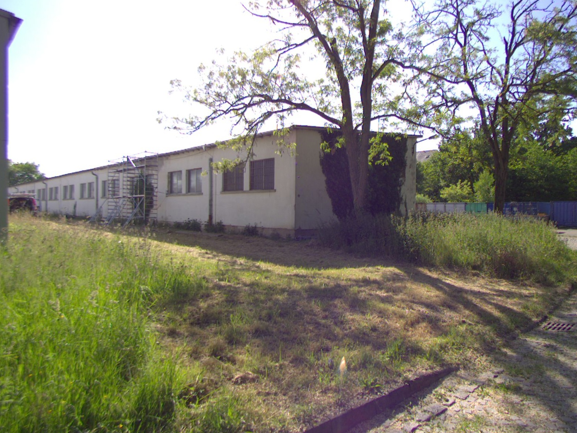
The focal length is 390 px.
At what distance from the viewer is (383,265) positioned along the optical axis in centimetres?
991

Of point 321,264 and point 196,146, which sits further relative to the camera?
point 196,146

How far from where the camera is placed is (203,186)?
2109 centimetres

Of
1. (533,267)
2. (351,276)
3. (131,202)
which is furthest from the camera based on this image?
(131,202)

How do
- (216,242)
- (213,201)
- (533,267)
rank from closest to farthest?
(533,267)
(216,242)
(213,201)

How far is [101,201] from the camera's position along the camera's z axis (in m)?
33.0

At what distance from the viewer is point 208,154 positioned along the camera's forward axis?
813 inches

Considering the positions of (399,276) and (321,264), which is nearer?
(399,276)

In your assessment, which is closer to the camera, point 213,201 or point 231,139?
point 231,139

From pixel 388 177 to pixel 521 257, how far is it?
1147 centimetres

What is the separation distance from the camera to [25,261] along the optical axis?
442 centimetres

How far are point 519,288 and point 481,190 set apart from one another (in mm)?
46048

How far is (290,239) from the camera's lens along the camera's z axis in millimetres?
15803

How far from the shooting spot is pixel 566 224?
1480 inches

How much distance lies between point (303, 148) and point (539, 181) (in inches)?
2178

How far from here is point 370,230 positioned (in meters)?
12.7

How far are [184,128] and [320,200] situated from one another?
6.52 m

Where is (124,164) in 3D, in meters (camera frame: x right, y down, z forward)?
(-11.95, -3.65, 29.03)

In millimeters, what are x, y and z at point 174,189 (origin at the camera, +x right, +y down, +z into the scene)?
(-6809, -1548, 23754)

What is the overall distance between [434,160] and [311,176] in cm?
5513

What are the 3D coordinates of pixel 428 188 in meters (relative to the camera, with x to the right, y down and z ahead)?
(26.57, -5.06, 73.00)

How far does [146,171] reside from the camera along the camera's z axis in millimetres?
26383

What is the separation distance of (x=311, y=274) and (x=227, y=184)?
1252 centimetres
